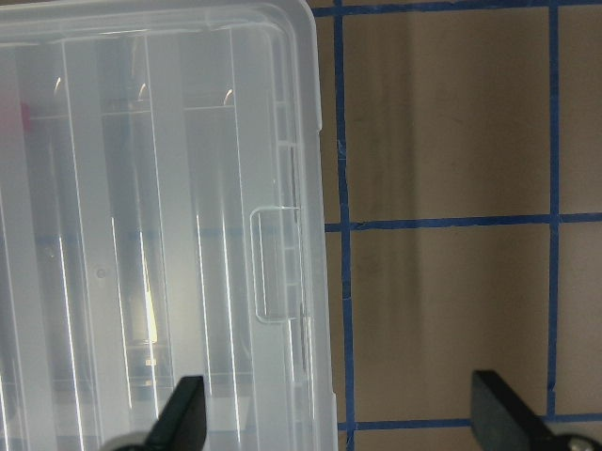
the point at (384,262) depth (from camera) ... 49.9 centimeters.
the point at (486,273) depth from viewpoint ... 49.8 centimeters.
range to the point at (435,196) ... 49.1 centimeters.
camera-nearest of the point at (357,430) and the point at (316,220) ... The point at (316,220).
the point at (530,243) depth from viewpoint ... 49.4 centimeters.
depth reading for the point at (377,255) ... 49.8 centimeters.
